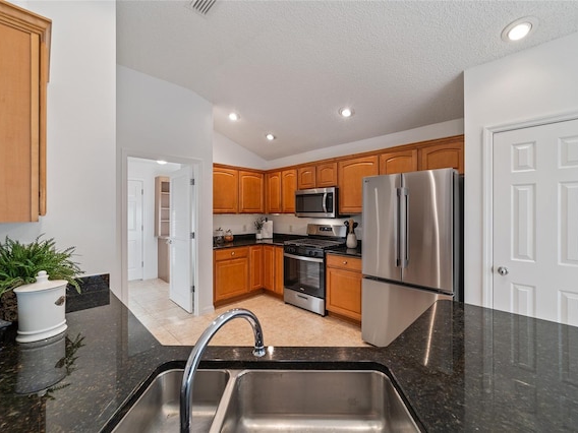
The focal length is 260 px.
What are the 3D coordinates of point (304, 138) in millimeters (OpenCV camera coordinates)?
(237, -1167, 3874)

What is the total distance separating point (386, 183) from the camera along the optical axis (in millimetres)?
2568

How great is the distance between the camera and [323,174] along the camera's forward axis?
3.72 meters

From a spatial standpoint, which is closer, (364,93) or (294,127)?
(364,93)

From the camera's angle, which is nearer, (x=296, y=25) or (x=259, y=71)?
(x=296, y=25)

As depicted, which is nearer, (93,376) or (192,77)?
(93,376)

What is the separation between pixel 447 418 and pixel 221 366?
0.62 meters

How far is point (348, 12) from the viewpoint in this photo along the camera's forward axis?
1.85 m

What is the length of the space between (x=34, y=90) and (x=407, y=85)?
8.76ft

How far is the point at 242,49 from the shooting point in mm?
2361

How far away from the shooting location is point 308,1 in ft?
6.00

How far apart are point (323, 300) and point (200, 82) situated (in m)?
3.00

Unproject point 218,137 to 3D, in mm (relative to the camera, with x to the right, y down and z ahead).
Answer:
(-1154, -1288, 4227)

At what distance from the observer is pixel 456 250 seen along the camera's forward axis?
2203 millimetres

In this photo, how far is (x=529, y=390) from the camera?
67cm

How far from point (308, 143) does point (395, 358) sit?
356 centimetres

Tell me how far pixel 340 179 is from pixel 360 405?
2.96 metres

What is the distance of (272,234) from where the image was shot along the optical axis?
15.9 feet

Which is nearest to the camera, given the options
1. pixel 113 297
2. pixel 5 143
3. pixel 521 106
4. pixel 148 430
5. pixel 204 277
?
pixel 148 430

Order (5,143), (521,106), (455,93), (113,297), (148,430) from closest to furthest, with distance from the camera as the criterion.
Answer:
(148,430) → (5,143) → (113,297) → (521,106) → (455,93)

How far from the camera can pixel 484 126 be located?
2.03m

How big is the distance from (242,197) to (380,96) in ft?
8.11

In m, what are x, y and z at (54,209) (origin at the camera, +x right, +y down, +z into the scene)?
(-1.30, -0.04, 1.44)
